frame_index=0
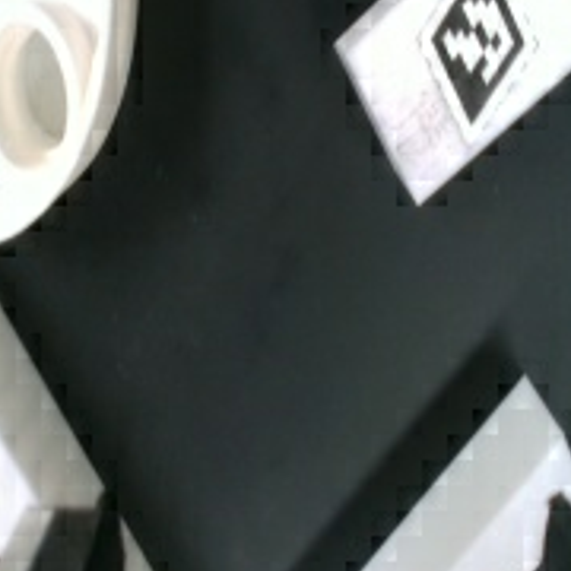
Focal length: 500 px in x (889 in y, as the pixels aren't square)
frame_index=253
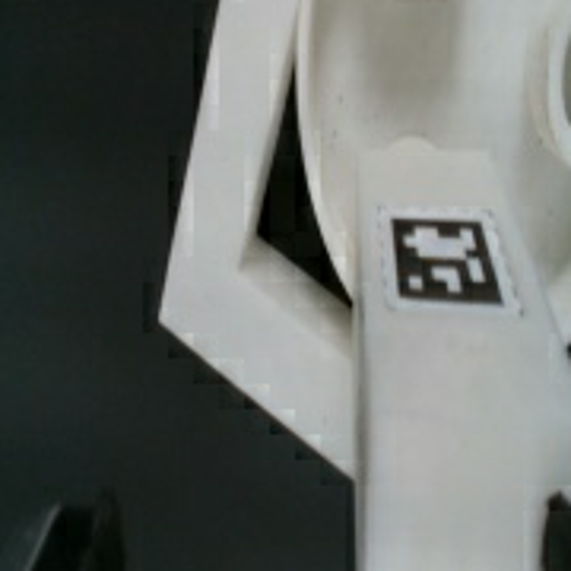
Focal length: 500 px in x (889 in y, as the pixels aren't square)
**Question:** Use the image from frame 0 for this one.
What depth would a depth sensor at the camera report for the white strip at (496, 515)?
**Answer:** About 18.2 cm from the camera.

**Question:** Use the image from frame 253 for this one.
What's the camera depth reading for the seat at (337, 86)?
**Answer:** Estimated at 16.4 cm.

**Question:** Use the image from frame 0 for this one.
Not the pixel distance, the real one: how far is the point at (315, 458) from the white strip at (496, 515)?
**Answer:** Roughly 7.1 cm in a straight line.

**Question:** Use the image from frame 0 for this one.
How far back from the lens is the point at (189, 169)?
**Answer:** It's roughly 18.9 cm from the lens.

